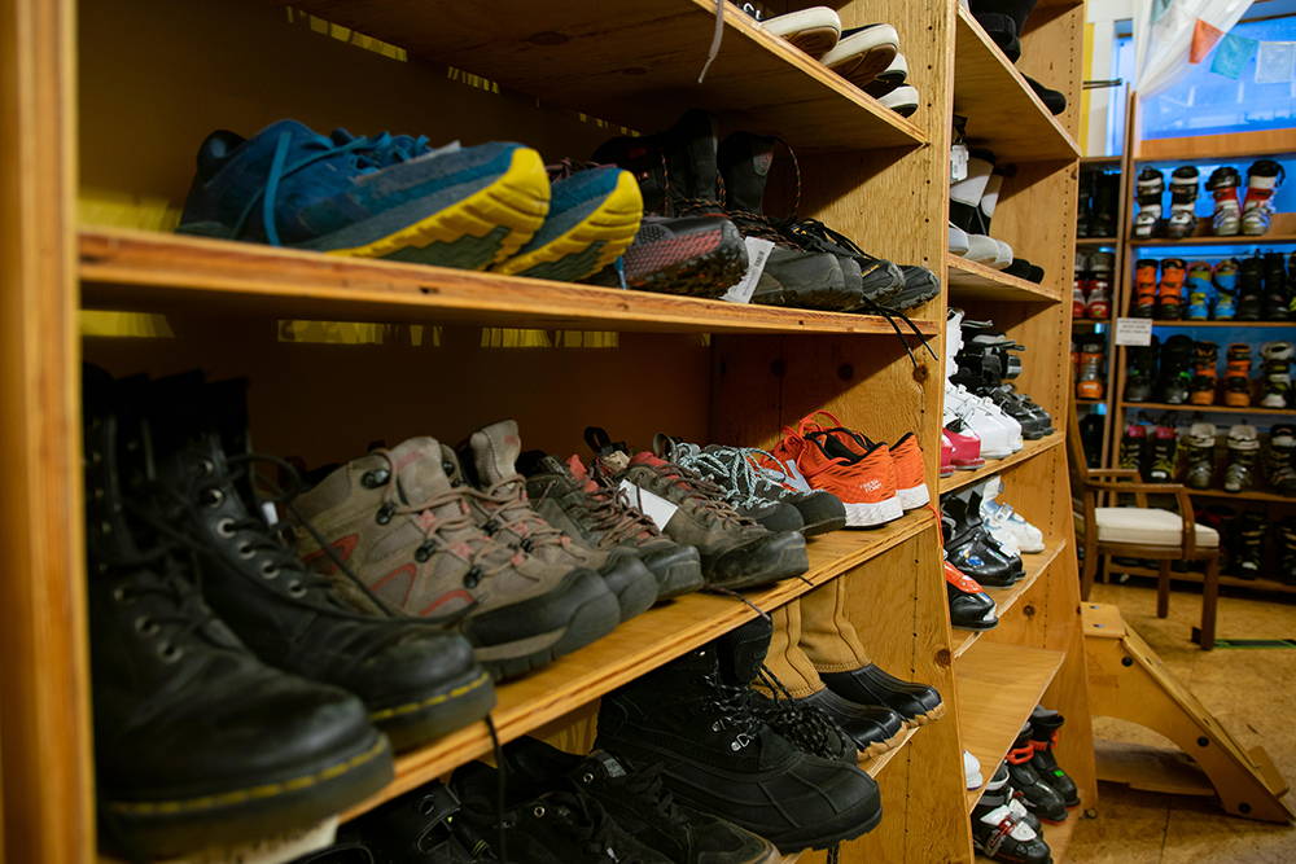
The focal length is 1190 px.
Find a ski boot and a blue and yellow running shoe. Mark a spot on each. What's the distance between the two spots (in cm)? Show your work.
Ski boot: at (1046, 754), depth ≈ 289.5 cm
Blue and yellow running shoe: at (370, 196), depth ≈ 96.3 cm
Offset in the image plane ≈ 153.6 cm
Depth offset = 289.5 − 96.3 = 193.2 cm
Total distance = √(offset in the image plane² + depth offset²) = √(153.6² + 193.2²) = 246.8 cm
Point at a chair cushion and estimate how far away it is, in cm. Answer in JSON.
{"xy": [1147, 526], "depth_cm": 414.0}
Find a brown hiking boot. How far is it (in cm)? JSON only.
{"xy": [449, 560], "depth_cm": 108.2}
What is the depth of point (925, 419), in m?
1.923
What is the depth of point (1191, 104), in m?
5.340
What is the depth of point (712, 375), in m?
2.153
